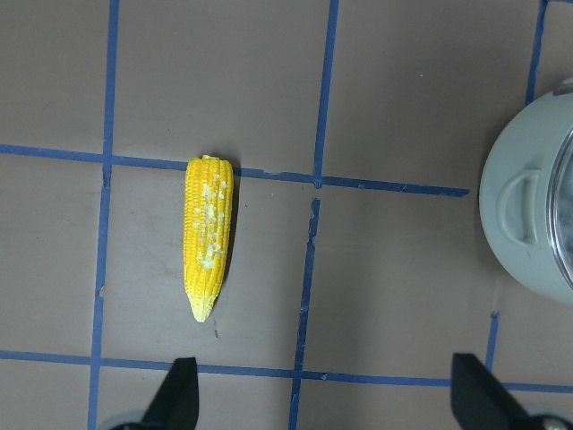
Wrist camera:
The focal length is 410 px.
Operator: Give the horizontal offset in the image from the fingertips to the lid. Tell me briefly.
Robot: Roughly 231 mm right for the lid.
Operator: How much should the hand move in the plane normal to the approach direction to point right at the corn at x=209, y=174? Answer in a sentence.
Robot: It's 97 mm left and 72 mm up in the gripper's frame.
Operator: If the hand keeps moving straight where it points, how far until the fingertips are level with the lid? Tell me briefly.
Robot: Estimated 215 mm.
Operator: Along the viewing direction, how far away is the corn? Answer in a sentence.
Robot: The corn sits about 442 mm away.
